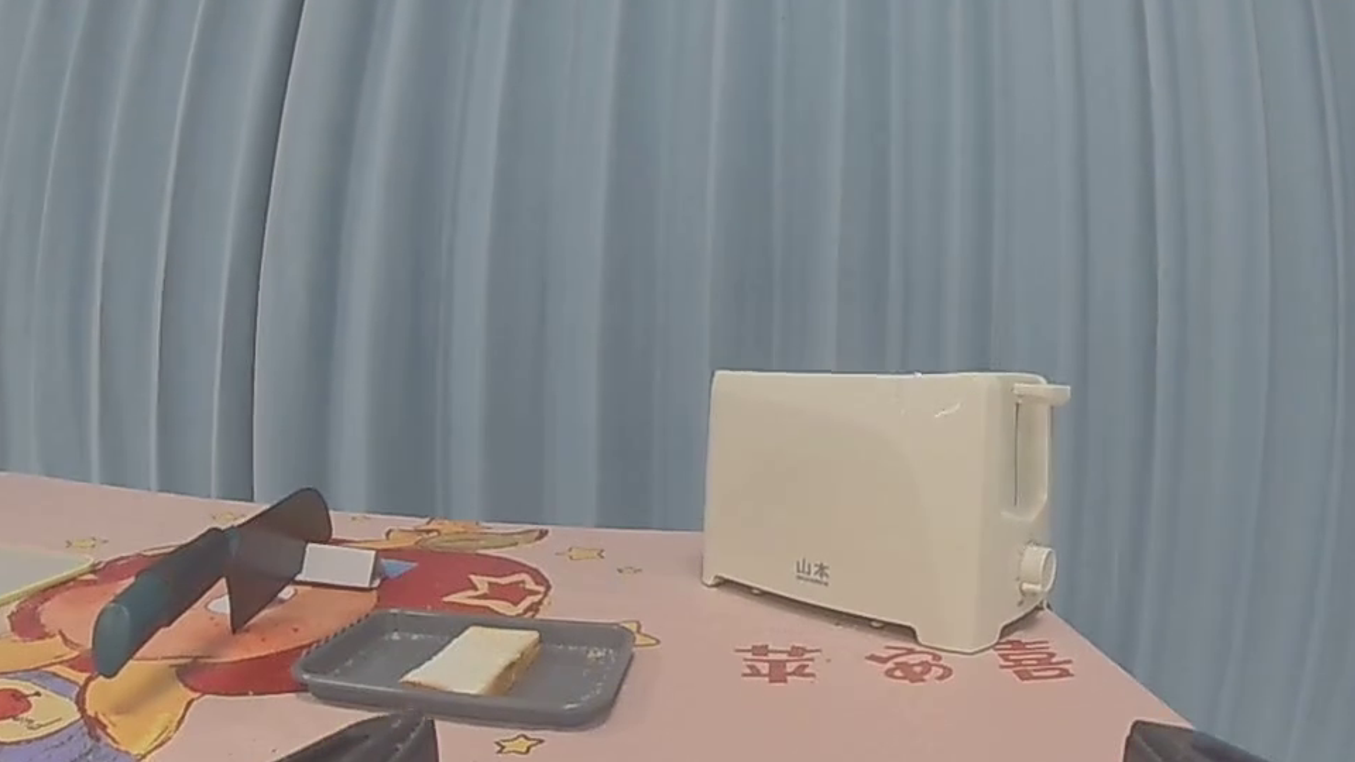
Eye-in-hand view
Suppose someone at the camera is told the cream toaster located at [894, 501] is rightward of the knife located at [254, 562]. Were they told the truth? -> Yes
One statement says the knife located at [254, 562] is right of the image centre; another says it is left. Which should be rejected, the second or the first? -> The first
